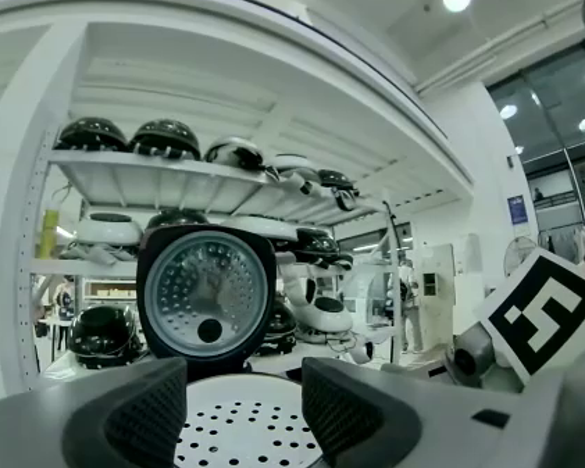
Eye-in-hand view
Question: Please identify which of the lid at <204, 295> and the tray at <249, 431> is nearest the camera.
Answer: It's the tray.

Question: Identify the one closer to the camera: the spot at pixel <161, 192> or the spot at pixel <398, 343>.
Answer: Should be the spot at pixel <161, 192>.

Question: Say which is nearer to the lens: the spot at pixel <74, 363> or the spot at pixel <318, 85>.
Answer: The spot at pixel <74, 363> is in front.

